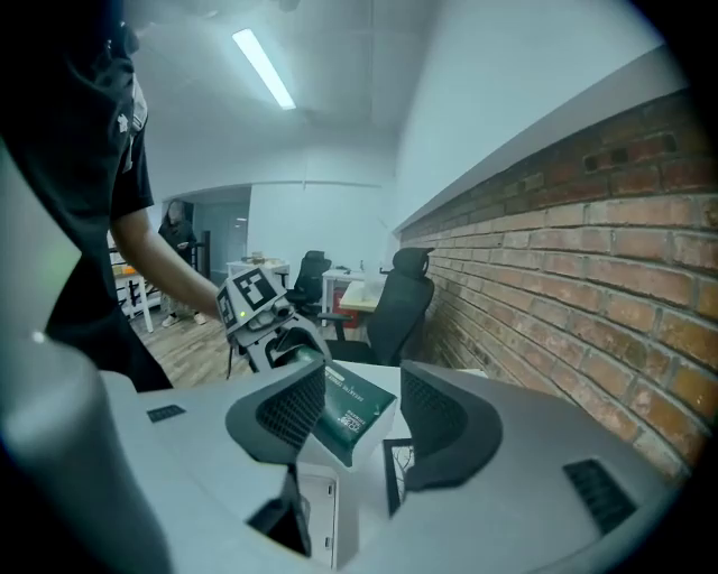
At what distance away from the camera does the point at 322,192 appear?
2.44 metres

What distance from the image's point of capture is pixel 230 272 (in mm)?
2268

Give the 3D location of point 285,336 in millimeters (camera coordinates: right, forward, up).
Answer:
(-119, 250, -84)

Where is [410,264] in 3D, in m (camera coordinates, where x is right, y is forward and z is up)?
(0.252, 0.856, 0.101)

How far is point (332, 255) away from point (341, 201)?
844 mm

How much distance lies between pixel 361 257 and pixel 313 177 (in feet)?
4.90

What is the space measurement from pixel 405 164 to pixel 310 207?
1574 millimetres

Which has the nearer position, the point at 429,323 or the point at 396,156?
the point at 429,323

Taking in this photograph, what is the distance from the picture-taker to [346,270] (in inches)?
93.40

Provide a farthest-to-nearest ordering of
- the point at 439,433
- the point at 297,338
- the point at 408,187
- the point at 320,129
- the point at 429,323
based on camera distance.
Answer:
the point at 320,129, the point at 408,187, the point at 429,323, the point at 297,338, the point at 439,433

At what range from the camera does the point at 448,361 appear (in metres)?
0.74

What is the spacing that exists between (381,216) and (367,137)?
1339mm

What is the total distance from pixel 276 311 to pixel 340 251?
244.6 centimetres

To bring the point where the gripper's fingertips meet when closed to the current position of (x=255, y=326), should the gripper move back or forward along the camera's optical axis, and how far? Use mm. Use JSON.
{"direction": "forward", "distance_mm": 102}

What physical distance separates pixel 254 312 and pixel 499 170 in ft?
2.48

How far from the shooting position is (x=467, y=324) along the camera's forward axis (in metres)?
0.65

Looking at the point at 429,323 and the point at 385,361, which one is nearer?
the point at 385,361

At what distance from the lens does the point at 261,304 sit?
0.699ft

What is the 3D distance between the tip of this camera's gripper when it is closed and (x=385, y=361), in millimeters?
800

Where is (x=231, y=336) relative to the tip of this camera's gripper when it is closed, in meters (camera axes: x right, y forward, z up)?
(-0.173, 0.092, -0.021)

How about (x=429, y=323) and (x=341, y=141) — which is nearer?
(x=429, y=323)

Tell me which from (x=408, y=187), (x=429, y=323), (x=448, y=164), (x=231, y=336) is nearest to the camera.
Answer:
(x=231, y=336)

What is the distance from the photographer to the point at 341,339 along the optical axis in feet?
3.94

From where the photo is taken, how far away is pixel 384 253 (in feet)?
8.42

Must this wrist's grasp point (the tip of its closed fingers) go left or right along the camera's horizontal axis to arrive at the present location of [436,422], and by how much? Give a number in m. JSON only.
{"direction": "right", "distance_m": 0.043}

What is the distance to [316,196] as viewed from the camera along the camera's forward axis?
8.059 ft

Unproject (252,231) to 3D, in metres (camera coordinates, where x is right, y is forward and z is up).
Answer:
(-1.884, 2.623, 0.910)
